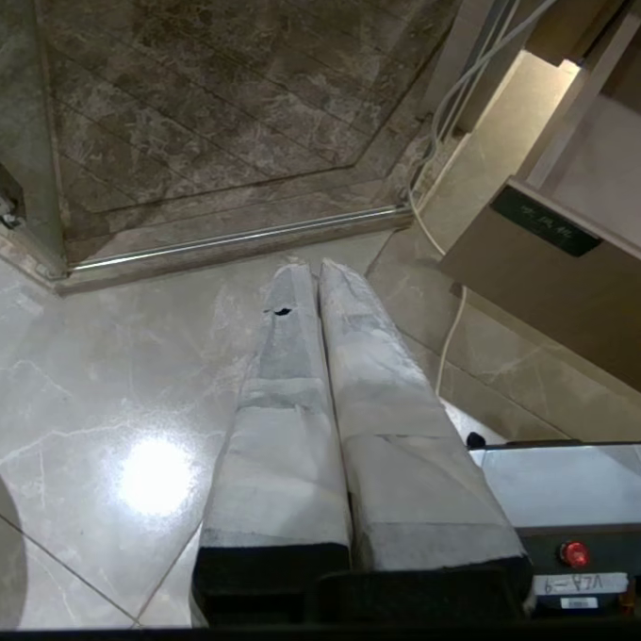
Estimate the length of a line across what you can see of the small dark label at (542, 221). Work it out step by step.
Physical size ≈ 10.1 cm
Edge pixels: (496, 195), (590, 249)
Apparent size = √((590 − 496)² + (249 − 195)²) = 108 px
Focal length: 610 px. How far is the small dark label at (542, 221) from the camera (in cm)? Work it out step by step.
Depth = focal length × physical size / apparent size = 610 × 10.1 / 108 = 57.0 cm
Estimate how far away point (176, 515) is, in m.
0.94
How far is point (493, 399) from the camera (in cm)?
98.2
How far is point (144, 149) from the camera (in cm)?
107.4
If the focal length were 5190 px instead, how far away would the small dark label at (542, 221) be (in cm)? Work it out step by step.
Depth = focal length × physical size / apparent size = 5190 × 10.1 / 108 = 485.4 cm
